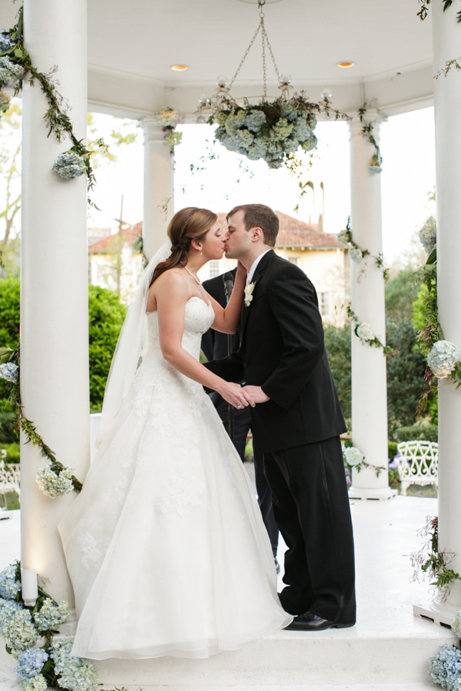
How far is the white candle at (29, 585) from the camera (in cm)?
356.1
